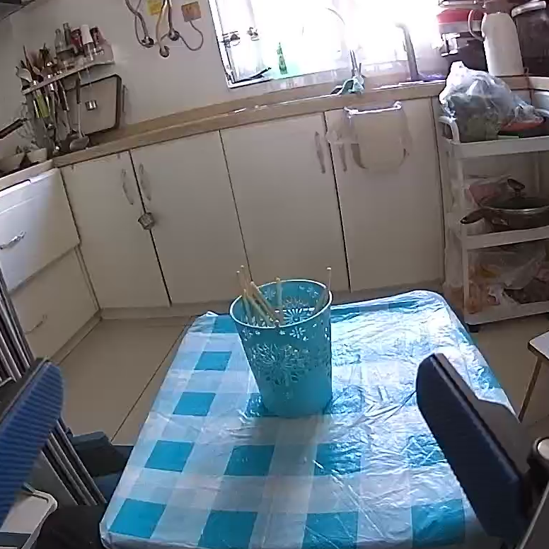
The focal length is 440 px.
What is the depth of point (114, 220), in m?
1.72
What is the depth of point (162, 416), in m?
0.61
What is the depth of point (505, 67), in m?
1.22
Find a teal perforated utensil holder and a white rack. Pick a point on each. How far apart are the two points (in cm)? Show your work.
Teal perforated utensil holder: at (289, 359), depth ≈ 51.9 cm
White rack: at (462, 237), depth ≈ 119.4 cm
Difference in the image plane ≈ 62.8 cm
Depth difference = 119.4 - 51.9 = 67.5 cm
Straight-line distance = √(difference in the image plane² + depth difference²) = √(62.8² + 67.5²) = 92.2 cm
